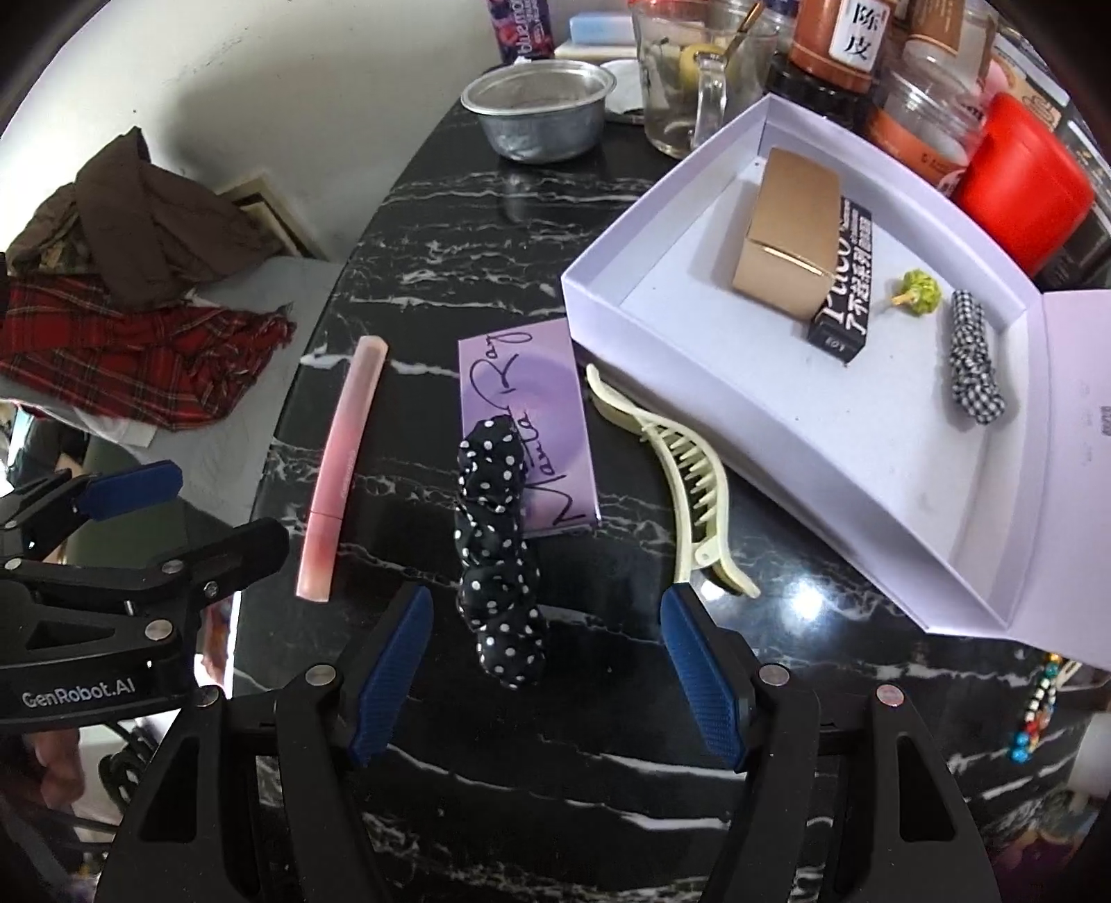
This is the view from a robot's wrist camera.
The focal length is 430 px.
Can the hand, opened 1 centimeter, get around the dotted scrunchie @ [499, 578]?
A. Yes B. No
B. No
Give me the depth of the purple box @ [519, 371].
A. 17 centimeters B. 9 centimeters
A. 17 centimeters
